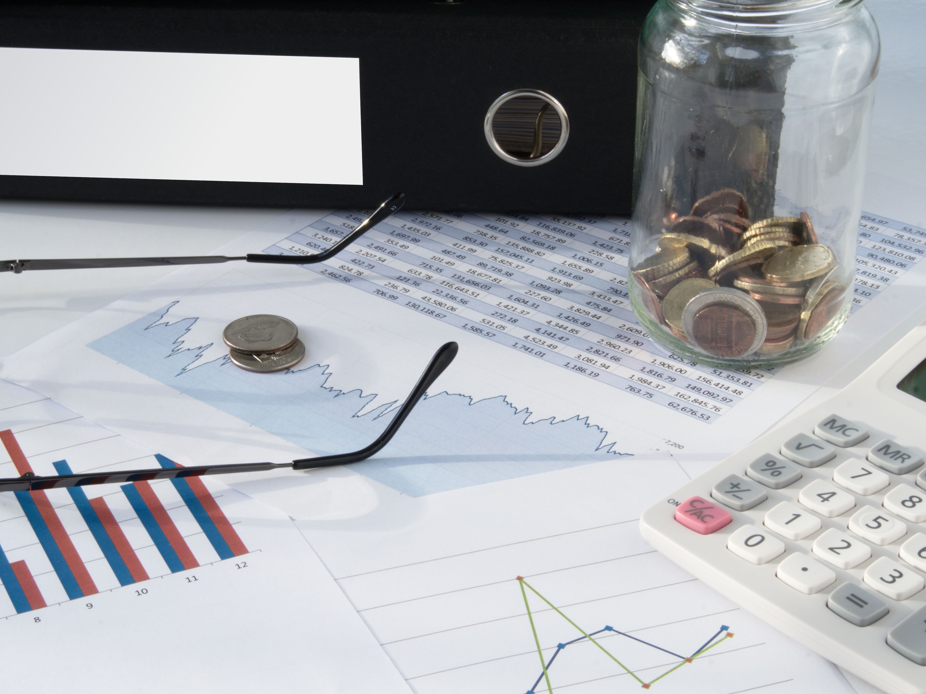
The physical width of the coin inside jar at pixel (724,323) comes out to 0.025 metres.
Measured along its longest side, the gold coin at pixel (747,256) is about 0.025 metres.
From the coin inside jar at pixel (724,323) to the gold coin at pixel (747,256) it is 0.020 metres.
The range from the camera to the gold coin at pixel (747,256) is 0.448 metres.
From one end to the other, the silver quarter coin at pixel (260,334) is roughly 0.023 metres.
